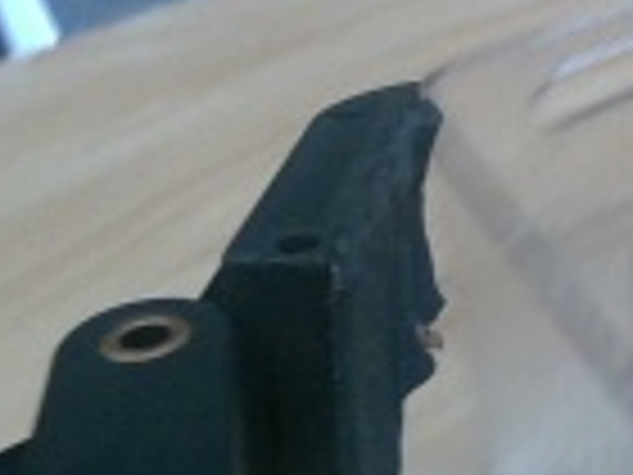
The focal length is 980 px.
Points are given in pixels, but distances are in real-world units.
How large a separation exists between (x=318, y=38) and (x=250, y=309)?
323 mm

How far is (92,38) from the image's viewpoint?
0.411 metres

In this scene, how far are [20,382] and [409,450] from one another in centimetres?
11.0

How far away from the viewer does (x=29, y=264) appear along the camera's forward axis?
0.327m

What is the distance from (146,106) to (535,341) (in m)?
0.241

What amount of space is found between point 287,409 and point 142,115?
30.3 cm

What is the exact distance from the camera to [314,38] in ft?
1.280

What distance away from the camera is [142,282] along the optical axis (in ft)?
1.029

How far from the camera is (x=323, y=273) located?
76 mm

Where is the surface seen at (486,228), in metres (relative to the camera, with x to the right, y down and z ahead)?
(0.028, -0.001, 0.161)

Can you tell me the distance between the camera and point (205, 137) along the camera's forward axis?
357 millimetres

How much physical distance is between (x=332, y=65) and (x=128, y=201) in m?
0.090

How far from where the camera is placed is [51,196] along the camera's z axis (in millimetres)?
348

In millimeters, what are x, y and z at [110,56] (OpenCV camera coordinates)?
(-77, -70, 401)

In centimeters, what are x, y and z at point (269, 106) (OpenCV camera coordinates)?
(-1.6, -4.7, 36.4)

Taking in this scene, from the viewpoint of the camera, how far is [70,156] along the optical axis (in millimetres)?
361

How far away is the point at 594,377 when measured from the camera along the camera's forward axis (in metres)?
0.143
